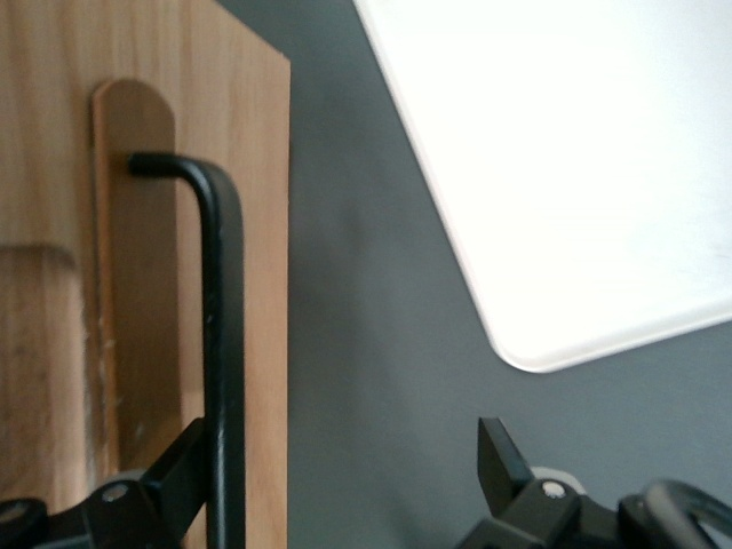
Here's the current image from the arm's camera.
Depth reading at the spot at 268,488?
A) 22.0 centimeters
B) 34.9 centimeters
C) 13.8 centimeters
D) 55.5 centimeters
A)

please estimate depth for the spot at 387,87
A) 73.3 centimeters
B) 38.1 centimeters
B)

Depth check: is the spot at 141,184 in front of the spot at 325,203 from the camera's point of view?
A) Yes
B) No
A)

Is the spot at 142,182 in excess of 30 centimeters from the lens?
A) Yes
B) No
B)

